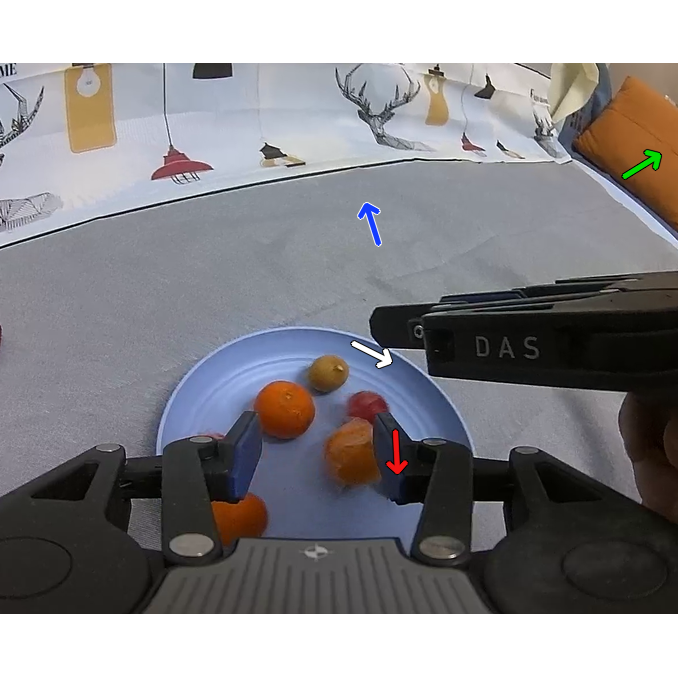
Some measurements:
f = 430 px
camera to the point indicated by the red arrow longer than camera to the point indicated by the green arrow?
nope
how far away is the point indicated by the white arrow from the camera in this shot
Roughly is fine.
309 mm
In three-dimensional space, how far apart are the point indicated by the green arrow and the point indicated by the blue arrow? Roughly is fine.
1136 mm
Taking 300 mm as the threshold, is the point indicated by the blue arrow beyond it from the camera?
yep
